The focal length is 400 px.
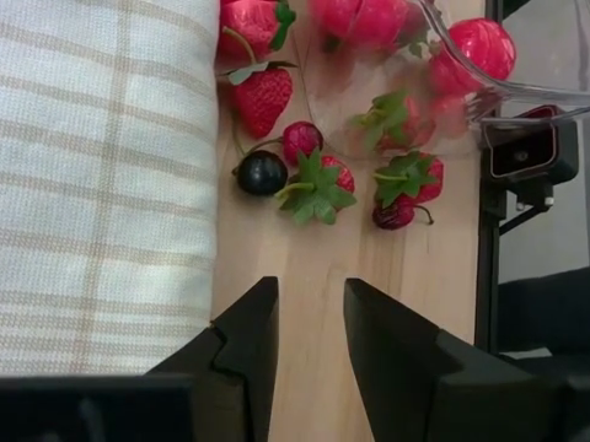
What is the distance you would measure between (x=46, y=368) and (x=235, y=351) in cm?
11.5

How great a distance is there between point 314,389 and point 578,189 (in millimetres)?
2211

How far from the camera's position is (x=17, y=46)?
146 mm

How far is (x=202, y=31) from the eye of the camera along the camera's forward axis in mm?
180

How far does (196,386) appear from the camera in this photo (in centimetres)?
3.4

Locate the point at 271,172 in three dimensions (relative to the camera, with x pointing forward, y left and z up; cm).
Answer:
(19.8, 1.2, 2.4)

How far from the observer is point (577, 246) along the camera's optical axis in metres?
1.848

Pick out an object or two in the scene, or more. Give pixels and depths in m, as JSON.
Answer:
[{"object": "dark berry", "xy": [262, 174], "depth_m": 0.196}]

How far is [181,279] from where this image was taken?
0.538ft

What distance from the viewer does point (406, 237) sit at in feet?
0.838

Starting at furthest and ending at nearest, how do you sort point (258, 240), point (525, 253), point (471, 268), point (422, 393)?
point (525, 253) > point (471, 268) > point (258, 240) > point (422, 393)

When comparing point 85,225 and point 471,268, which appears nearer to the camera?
point 85,225

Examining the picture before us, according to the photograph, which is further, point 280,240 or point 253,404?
point 280,240

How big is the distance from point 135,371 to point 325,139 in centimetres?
16.1

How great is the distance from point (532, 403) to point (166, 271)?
144 millimetres

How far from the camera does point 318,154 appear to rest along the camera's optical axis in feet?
0.691

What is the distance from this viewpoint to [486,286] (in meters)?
0.278

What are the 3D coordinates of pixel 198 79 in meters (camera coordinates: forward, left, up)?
(0.178, 0.044, 0.064)
